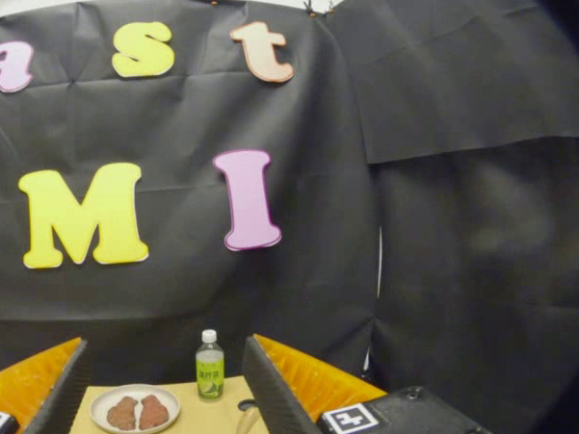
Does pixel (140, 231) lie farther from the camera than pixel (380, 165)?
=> No.
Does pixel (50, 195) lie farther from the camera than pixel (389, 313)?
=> No.
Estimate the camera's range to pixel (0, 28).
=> From the lens, pixel (0, 28) is about 52.2 centimetres away.
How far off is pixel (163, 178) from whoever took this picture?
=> The scene depth at pixel (163, 178) is 79.2 centimetres.
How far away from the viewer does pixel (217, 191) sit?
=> The camera sees pixel (217, 191) at a depth of 84.3 centimetres.
